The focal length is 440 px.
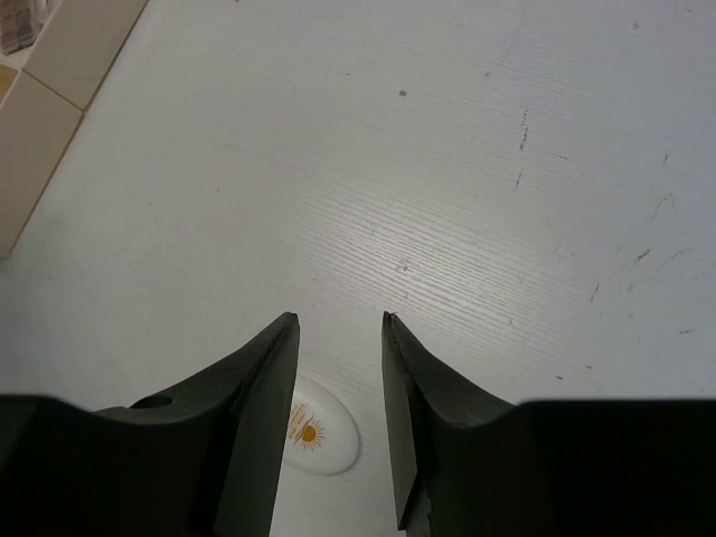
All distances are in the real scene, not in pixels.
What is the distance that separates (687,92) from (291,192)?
0.328 metres

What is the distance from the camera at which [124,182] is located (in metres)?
0.424

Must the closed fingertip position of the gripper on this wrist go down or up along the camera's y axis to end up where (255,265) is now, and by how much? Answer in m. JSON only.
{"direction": "up", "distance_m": 0.025}

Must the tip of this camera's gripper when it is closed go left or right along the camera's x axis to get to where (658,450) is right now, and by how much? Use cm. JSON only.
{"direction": "right", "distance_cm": 2.8}

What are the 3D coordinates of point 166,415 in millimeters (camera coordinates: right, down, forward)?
(-28, 21, 64)

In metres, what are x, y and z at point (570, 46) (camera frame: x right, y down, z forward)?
(0.178, -0.192, 0.364)

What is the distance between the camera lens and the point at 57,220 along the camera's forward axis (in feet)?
1.417

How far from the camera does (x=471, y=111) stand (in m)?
0.370

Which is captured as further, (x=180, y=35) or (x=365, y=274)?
(x=180, y=35)

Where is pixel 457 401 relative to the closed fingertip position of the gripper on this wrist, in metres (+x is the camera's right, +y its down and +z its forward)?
(0.024, 0.006, -0.072)

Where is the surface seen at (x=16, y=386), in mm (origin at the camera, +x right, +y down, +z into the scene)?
(-319, 104, 404)

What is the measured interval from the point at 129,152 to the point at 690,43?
1.652ft

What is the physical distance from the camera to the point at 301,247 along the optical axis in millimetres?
375

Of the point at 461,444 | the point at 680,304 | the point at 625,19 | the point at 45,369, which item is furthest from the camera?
the point at 45,369

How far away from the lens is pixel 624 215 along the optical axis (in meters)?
0.331

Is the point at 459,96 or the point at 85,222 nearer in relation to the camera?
the point at 459,96

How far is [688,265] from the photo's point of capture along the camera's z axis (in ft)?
1.036

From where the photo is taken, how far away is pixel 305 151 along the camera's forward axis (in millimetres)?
393

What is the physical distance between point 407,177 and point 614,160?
0.532 ft

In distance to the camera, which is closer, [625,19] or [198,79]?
[625,19]

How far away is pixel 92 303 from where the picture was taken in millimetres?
405

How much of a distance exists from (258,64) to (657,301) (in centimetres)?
39.9

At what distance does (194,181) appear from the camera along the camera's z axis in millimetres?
409

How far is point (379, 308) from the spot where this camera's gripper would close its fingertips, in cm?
20.5

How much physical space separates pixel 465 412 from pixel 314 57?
412 mm

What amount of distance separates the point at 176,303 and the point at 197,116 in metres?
0.182

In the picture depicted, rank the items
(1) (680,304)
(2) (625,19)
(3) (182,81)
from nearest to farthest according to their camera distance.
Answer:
1. (1) (680,304)
2. (2) (625,19)
3. (3) (182,81)
